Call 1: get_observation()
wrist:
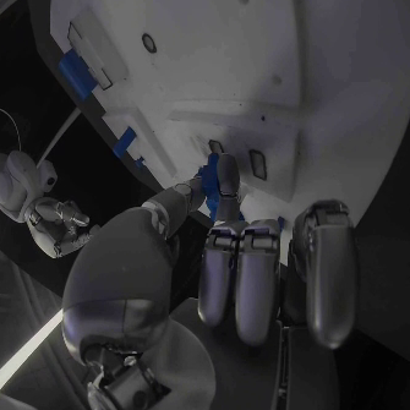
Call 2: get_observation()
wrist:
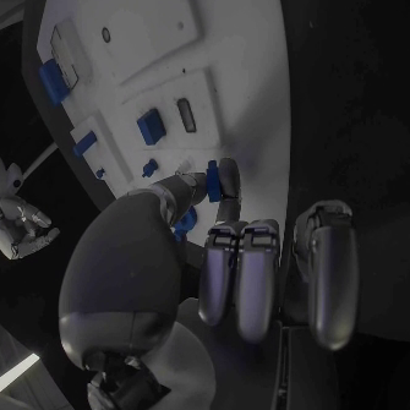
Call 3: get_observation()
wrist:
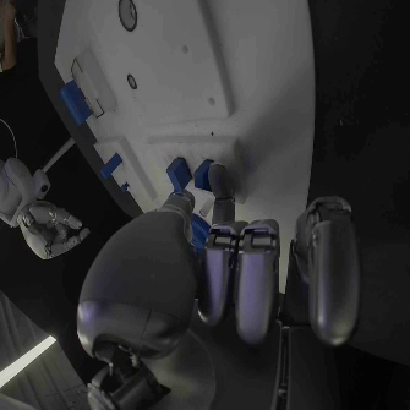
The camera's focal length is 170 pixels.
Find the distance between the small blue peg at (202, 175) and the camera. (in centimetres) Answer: 13.9 cm
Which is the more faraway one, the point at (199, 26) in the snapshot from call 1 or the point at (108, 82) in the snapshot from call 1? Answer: the point at (108, 82) in the snapshot from call 1
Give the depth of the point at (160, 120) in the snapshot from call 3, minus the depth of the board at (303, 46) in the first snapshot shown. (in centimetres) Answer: 9.2 cm
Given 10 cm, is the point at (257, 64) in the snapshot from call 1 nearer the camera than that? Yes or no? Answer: yes
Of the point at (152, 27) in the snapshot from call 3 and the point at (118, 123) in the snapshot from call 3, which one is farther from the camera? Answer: the point at (118, 123) in the snapshot from call 3
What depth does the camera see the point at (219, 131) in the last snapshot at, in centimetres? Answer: 12.5 cm
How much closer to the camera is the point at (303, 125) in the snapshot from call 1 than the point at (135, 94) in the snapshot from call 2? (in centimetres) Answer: 6.7 cm
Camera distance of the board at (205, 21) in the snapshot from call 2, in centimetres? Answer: 8.2 cm
